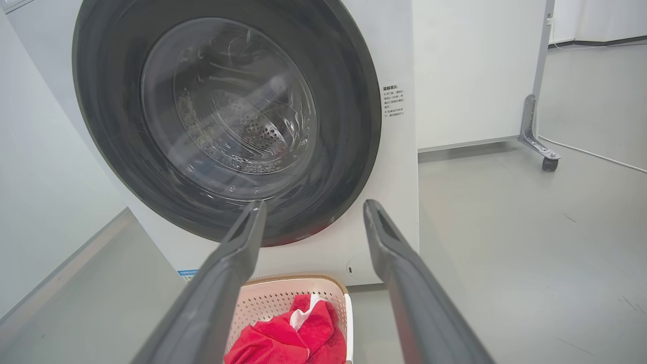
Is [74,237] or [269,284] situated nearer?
[269,284]

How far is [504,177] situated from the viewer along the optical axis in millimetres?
920

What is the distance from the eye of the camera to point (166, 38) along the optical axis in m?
0.355

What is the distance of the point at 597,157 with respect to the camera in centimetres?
88.6

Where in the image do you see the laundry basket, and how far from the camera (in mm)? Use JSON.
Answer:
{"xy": [273, 303], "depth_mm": 547}

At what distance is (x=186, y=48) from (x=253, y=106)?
12.9 centimetres

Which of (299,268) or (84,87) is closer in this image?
(84,87)

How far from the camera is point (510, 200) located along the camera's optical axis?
797 millimetres

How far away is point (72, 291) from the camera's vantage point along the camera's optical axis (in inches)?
35.63

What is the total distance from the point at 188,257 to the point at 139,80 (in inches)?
14.77

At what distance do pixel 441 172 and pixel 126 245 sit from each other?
1.394 meters

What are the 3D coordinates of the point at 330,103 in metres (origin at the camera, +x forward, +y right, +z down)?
(0.377, 0.010, -0.150)

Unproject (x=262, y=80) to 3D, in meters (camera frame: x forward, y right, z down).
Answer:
(0.407, -0.100, -0.200)

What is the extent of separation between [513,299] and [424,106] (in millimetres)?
751

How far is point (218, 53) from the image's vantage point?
0.382 m

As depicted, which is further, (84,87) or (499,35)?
(499,35)

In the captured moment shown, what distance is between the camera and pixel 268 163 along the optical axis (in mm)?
489

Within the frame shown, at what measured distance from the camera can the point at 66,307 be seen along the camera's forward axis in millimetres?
832
